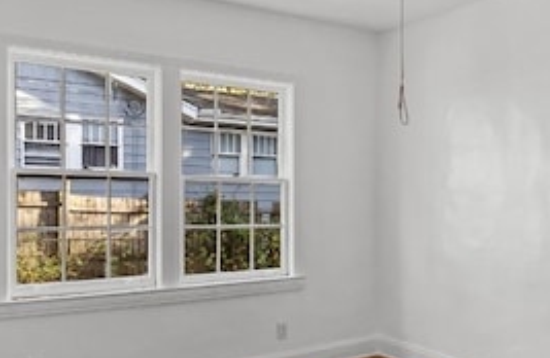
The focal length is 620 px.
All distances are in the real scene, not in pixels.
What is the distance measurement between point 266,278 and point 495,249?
1.70m

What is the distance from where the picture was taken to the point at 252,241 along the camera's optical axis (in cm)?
472

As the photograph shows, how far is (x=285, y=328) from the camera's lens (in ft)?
15.3

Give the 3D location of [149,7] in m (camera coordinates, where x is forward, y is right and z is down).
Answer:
(4.24, -0.80, -1.11)

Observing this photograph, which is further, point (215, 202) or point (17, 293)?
point (215, 202)

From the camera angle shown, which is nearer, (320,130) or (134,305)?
(134,305)

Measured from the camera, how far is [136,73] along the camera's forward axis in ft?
14.0

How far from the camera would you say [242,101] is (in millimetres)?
4732

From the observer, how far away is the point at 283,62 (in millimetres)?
4773

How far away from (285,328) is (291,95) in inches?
70.4

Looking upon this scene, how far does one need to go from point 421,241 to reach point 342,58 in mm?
1616

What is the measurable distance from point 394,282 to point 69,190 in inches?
102

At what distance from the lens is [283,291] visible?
184 inches

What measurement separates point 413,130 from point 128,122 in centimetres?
214

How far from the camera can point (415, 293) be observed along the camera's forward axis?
15.6ft

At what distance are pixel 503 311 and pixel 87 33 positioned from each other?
3.22 meters

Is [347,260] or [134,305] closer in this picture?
[134,305]

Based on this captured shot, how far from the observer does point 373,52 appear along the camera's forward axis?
17.1ft

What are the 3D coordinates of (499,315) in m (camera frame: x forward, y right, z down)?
(4.01, 1.54, 0.94)

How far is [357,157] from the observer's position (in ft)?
16.8

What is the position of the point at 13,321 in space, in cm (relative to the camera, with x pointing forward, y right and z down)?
(374, -150, 84)
